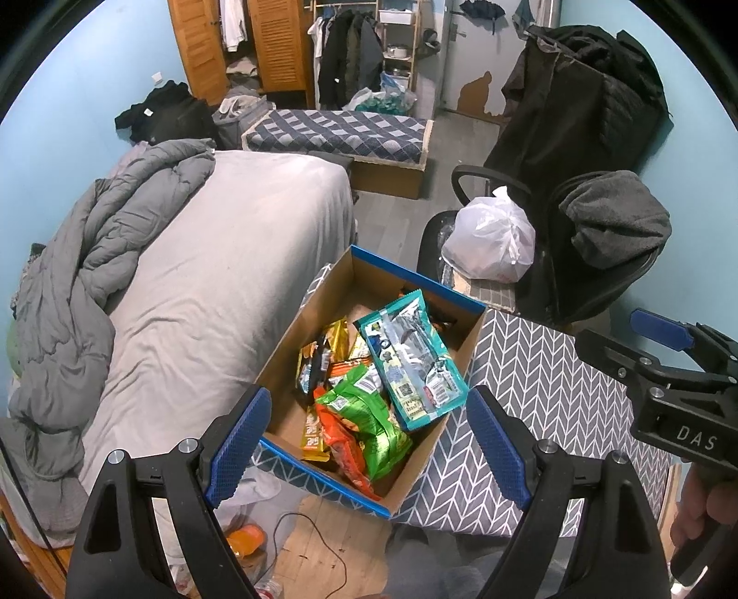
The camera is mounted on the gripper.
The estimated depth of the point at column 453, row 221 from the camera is 83.0 centimetres.
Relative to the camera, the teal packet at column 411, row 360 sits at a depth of 32.5 centimetres.
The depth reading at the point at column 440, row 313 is 42.6 centimetres.
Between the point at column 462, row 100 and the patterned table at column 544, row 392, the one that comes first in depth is the patterned table at column 544, row 392.
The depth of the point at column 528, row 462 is 7.1 centimetres.
